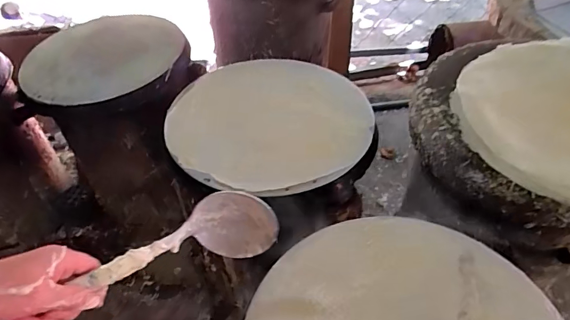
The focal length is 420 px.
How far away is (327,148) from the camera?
783mm

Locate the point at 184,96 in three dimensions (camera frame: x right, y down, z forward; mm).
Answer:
(-203, -128, 843)

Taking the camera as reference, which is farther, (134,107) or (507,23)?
(507,23)

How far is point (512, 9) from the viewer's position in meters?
1.297

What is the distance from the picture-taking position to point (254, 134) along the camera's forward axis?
2.611ft

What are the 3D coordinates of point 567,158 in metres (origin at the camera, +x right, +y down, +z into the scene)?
(0.390, -0.002, 0.618)

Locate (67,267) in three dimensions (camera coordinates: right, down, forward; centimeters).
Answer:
(-20.2, 10.0, 37.8)

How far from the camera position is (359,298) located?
1.801 feet

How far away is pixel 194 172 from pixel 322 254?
0.262 metres

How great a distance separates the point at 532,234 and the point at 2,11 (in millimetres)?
2029

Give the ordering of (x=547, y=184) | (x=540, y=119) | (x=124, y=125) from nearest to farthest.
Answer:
(x=547, y=184) < (x=540, y=119) < (x=124, y=125)

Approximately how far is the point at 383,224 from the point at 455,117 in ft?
0.811

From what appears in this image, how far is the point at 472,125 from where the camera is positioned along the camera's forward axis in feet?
2.322

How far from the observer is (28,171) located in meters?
1.105

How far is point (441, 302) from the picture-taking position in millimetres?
529

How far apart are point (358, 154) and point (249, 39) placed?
602 mm

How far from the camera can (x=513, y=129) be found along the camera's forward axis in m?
0.677

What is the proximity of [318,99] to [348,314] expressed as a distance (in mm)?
438

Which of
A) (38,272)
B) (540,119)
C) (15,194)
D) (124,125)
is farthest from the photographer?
(15,194)

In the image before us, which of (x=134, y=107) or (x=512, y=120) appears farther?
(x=134, y=107)

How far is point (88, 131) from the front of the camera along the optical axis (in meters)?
0.964

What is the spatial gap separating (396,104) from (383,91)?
1.018 ft
